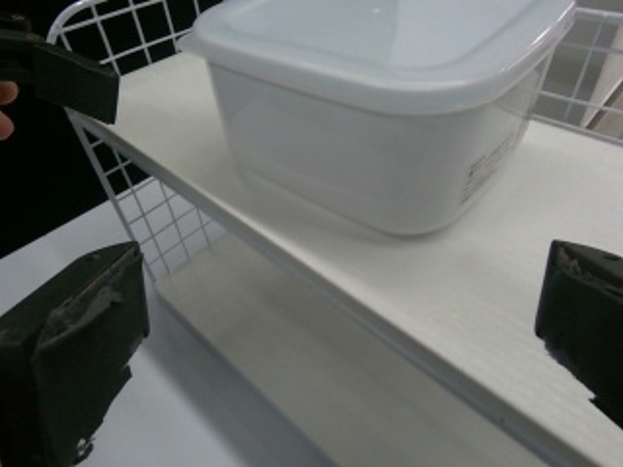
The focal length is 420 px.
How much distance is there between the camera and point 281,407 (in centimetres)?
30.7

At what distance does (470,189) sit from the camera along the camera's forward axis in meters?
0.157

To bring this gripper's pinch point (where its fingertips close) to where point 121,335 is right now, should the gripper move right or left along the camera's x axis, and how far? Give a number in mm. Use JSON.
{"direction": "left", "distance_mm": 42}

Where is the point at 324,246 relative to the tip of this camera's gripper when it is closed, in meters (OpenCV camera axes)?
(-0.002, -0.004, 0.046)

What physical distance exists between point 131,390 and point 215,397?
2.81 inches

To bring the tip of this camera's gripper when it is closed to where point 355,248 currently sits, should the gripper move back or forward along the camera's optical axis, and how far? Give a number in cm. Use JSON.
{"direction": "forward", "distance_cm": 4.5}

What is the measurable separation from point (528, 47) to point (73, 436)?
15.4cm

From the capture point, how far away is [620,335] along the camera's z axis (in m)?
0.071

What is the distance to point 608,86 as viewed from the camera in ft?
5.065

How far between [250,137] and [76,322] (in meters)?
0.126

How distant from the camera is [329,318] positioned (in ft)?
1.176

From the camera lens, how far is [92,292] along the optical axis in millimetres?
70

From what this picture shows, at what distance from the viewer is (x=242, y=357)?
33.8cm

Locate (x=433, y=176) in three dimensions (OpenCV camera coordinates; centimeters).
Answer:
(4.0, -1.9, 14.1)

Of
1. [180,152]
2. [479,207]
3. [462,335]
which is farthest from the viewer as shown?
[180,152]

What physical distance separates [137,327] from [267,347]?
271 mm

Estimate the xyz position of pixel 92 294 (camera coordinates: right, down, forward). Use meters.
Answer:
(-0.037, 0.010, 0.070)

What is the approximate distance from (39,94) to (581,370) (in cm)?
22.4

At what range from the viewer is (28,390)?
0.186 ft

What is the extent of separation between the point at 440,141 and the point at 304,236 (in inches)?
2.40

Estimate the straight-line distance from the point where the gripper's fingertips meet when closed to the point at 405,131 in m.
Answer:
0.049

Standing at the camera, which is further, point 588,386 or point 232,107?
point 232,107

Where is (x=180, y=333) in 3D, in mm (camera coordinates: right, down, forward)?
(-118, 90, 377)

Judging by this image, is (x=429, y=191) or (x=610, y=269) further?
(x=429, y=191)

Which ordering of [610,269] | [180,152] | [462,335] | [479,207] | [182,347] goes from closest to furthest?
[610,269]
[462,335]
[479,207]
[180,152]
[182,347]

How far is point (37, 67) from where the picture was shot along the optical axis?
182 mm

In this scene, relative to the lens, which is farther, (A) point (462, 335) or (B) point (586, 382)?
(A) point (462, 335)
